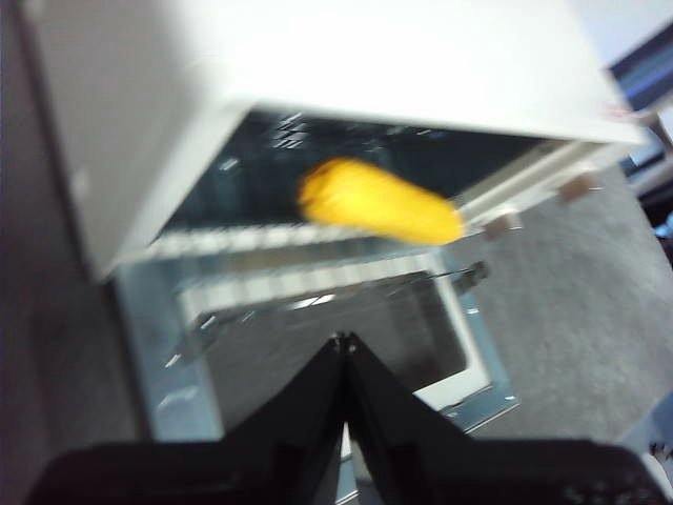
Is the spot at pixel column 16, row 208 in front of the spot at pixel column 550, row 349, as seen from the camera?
yes

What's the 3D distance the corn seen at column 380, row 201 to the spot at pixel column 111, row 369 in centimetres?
roughly 18.4 centimetres

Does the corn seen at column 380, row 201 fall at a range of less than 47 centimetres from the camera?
yes

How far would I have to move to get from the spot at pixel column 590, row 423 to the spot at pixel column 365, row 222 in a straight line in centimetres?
roughly 41.4 centimetres

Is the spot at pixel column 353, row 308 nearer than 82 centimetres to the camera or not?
yes

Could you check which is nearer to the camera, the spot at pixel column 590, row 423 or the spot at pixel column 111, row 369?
the spot at pixel column 111, row 369

